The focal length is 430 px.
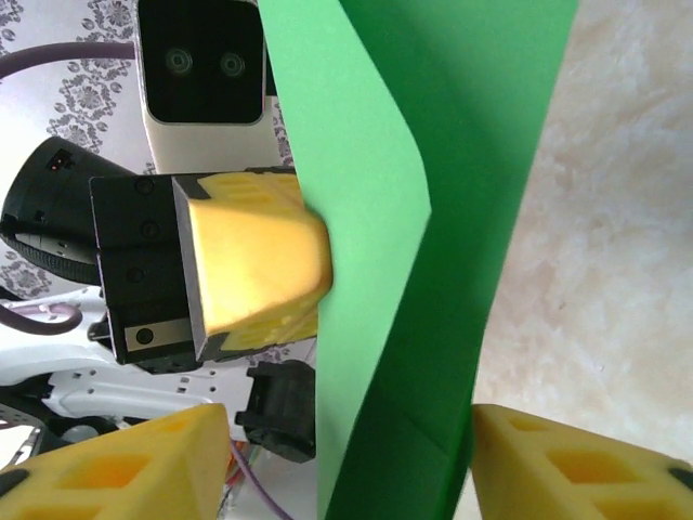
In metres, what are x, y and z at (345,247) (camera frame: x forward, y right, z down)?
(0.084, 0.000, -0.003)

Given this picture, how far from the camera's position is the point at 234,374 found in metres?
0.428

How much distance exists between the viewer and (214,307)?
97 mm

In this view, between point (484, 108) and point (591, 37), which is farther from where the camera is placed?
point (591, 37)

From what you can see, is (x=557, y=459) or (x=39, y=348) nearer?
(x=557, y=459)

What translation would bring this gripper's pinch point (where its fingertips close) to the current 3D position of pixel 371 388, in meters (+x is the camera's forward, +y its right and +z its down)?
(-0.019, 0.004, -0.014)

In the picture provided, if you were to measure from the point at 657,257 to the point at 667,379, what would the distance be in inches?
3.06

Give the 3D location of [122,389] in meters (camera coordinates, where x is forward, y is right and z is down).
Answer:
(0.405, -0.215, 0.120)

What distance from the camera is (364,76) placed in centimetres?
6.9

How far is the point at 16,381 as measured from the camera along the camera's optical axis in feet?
1.211

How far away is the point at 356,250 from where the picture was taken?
8.0cm

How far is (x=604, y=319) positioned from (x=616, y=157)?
0.432ft

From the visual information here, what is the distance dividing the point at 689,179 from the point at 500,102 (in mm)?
281

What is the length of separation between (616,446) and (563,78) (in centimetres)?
45.0

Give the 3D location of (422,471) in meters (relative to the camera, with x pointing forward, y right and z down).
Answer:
(0.078, 0.014, 0.038)

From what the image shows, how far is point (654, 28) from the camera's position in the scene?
0.343 m

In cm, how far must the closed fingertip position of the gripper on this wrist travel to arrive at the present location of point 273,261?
4.0

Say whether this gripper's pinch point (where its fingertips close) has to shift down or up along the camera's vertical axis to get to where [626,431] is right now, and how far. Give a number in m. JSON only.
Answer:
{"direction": "down", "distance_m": 0.061}

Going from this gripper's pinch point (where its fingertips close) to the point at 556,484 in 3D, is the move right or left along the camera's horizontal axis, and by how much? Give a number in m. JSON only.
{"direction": "right", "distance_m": 0.029}

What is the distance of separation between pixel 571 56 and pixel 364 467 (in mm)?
482

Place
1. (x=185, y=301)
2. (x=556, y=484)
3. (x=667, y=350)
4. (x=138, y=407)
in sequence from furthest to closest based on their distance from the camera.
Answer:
(x=138, y=407)
(x=667, y=350)
(x=185, y=301)
(x=556, y=484)

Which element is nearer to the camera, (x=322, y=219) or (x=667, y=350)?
(x=322, y=219)

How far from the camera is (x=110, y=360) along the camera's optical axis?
0.309 m

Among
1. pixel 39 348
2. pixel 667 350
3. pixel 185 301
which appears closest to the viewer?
pixel 185 301

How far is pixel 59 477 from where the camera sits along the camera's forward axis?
2.46 inches

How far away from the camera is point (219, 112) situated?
0.159 meters

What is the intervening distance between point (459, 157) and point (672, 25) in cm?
38.9
